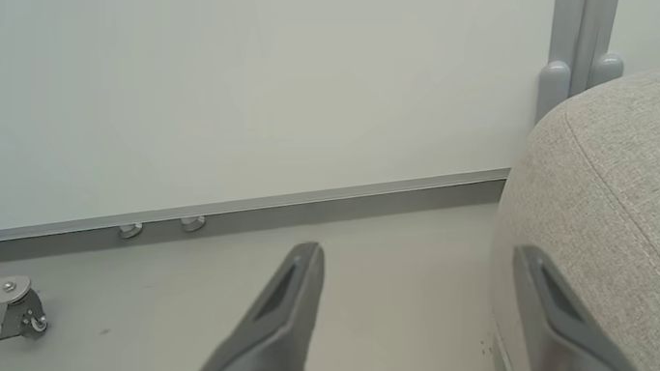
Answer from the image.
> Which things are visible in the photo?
The photo shows a white panel, a pale grey floor, a caster wheel, a beige fabric-covered object, grey vertical posts and two grey gripper fingers.
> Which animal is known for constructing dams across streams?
The beaver is known for constructing dams across streams.
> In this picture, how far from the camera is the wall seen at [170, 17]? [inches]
Approximately 20.8 inches.
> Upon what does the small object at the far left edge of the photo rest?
On the grey floor
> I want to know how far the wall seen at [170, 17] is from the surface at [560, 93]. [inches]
Approximately 17.5 inches.
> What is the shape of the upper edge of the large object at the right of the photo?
Rounded, curving downwards
